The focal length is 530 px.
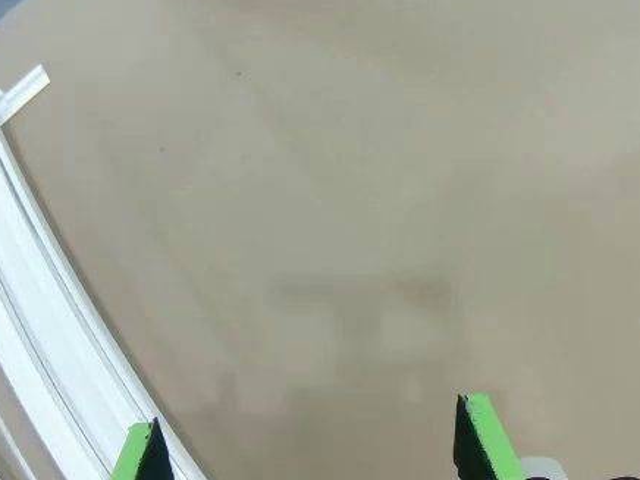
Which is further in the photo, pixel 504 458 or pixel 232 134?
pixel 232 134

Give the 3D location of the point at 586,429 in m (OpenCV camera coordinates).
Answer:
(0.130, 0.089, 0.224)

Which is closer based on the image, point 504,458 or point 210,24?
point 504,458

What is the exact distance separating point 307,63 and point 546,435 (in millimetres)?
223

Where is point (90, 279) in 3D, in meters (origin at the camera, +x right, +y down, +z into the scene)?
(-0.121, 0.020, 0.261)

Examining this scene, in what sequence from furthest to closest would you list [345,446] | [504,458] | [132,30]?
1. [132,30]
2. [345,446]
3. [504,458]

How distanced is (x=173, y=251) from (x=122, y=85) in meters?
0.10

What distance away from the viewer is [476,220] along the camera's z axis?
0.814 ft

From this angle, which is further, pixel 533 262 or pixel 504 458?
pixel 533 262

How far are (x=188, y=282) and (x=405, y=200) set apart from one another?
4.47 inches

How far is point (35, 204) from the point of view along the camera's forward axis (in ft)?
0.89

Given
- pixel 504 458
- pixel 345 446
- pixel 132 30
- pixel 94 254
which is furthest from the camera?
pixel 132 30

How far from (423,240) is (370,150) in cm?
5.1

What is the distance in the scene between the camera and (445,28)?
269mm

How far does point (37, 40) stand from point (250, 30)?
0.476ft

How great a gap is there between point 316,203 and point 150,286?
0.09 meters

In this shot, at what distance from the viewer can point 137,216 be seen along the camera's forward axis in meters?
0.27

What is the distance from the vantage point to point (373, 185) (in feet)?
0.84

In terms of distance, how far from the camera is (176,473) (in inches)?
9.15

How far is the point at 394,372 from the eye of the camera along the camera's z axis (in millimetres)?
239

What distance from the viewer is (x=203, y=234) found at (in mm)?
260

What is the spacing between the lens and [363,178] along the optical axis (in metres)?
0.26

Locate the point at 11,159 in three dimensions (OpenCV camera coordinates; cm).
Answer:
(-18.2, -5.1, 27.7)
